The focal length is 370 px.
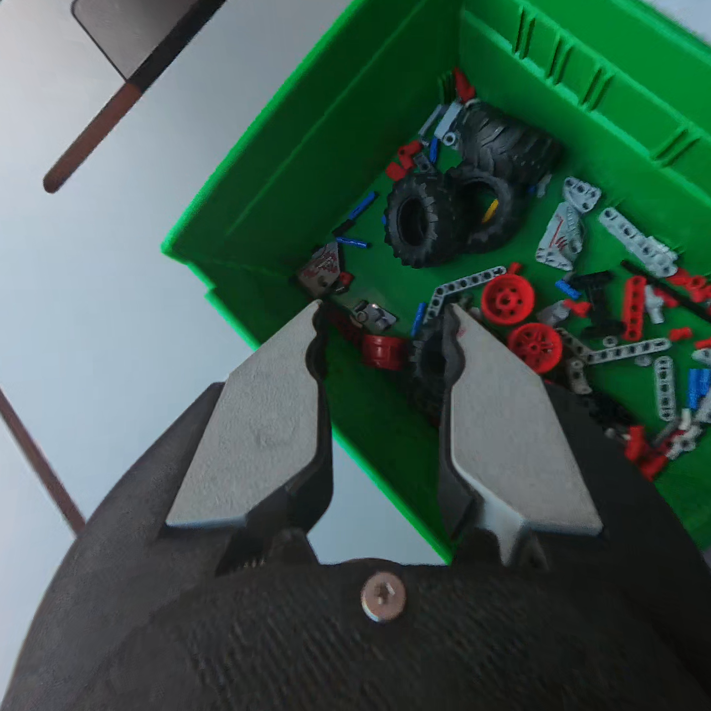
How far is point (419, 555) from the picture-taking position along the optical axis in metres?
0.261

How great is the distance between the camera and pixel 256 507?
68 millimetres

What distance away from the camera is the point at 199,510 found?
0.068m

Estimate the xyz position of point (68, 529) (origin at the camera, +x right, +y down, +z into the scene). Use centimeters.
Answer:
(-24.3, 14.8, 34.8)

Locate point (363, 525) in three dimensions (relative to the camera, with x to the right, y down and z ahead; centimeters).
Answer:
(0.8, 12.2, 27.2)

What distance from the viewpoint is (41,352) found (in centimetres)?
35.1

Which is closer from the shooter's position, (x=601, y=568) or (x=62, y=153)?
(x=601, y=568)

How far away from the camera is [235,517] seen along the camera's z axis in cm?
6.7

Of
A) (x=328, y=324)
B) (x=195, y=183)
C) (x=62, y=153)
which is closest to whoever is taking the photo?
(x=328, y=324)

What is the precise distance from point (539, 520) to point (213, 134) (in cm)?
34.3

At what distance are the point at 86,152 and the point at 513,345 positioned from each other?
0.385 meters

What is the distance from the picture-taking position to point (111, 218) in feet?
1.068

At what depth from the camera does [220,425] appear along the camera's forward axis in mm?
85

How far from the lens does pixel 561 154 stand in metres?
0.211

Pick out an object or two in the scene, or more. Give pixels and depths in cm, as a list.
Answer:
- green bin [328, 101]: 19.1 cm

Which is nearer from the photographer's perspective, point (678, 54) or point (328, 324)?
point (678, 54)

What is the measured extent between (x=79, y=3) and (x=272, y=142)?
31.1 centimetres

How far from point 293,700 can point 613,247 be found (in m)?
0.263
